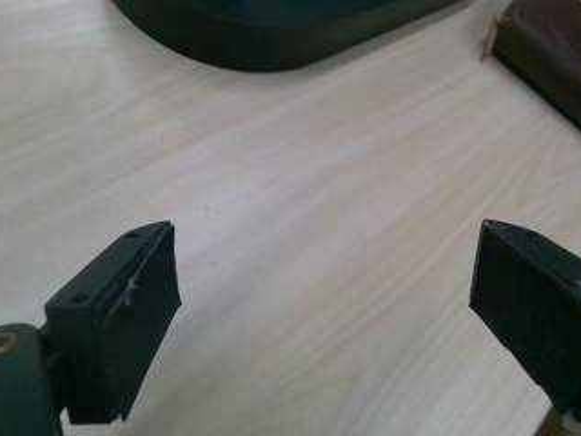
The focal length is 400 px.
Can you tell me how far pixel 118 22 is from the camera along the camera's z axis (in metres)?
0.189

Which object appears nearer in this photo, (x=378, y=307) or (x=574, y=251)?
(x=378, y=307)

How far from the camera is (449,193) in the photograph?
0.211 m

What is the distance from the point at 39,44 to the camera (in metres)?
0.172

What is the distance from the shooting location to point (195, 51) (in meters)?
0.189

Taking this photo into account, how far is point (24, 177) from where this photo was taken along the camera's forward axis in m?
0.149

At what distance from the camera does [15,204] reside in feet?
0.475

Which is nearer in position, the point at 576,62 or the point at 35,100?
the point at 35,100

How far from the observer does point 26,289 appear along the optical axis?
13.5 centimetres

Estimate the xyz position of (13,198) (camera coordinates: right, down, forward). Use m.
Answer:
(-0.103, -0.007, 0.145)

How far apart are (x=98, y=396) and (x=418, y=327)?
0.142 m

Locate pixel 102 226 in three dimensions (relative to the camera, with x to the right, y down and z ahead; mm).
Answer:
(-73, 3, 151)

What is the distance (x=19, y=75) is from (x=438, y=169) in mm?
205

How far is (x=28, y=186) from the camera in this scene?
0.487 ft

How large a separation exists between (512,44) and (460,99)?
0.186 ft

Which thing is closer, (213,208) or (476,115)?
(213,208)

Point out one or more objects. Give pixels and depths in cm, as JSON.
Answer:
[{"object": "pouch", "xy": [576, 57], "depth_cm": 24.9}]

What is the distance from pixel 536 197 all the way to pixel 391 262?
0.112 metres
